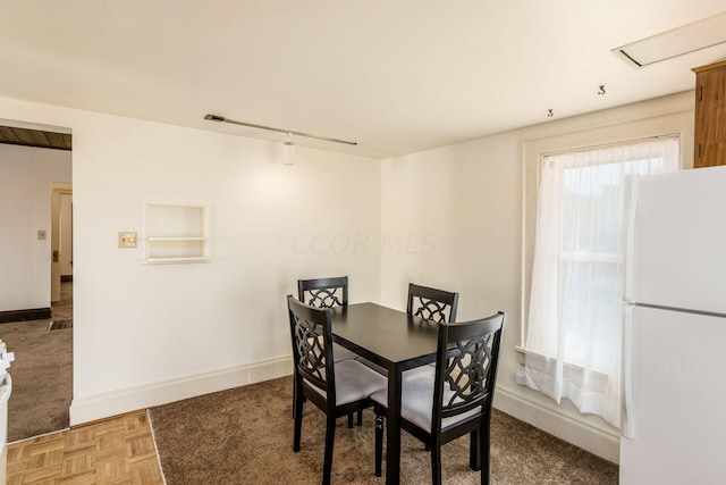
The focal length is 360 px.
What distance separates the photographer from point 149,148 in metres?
2.78

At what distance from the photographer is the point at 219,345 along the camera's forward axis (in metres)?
3.15

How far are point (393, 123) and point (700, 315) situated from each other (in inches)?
81.8

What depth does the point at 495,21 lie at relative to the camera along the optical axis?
4.56ft

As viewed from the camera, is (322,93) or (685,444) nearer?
(685,444)

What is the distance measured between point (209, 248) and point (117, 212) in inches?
27.4

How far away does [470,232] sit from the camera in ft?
10.3

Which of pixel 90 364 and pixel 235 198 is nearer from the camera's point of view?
pixel 90 364

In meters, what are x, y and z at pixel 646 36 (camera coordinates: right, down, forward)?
(1.13, -0.82, 1.45)

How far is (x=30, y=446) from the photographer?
2.30m

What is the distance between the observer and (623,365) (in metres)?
1.50

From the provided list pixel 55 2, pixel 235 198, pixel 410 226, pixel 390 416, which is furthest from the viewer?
pixel 410 226

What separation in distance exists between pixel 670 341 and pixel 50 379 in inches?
178

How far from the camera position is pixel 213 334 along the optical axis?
3117mm

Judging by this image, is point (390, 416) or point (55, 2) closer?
point (55, 2)

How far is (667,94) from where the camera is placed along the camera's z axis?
2031 mm

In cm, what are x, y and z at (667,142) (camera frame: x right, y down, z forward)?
(171, -56, 204)

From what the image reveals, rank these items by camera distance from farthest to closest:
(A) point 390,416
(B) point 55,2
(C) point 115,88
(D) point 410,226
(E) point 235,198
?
(D) point 410,226, (E) point 235,198, (C) point 115,88, (A) point 390,416, (B) point 55,2

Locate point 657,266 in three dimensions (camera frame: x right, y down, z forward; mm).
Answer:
(1155, 93, 1426)

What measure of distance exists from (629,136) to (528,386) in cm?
183

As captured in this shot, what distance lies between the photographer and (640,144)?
214 cm

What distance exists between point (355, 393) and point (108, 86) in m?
2.28

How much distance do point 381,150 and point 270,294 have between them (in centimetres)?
178
